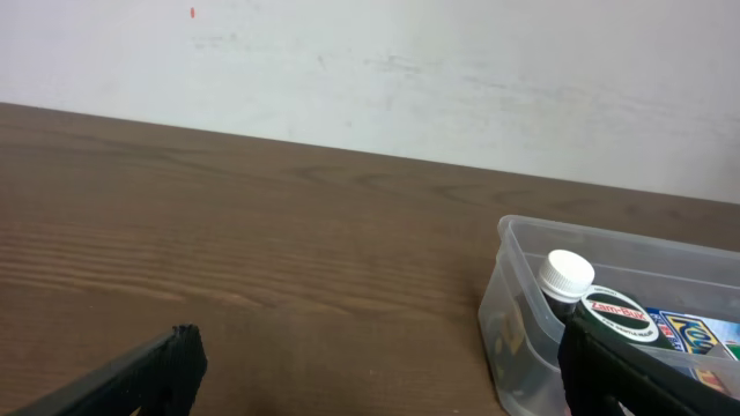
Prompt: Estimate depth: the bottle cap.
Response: 23 centimetres

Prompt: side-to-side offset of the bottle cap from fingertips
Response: right: 12 centimetres

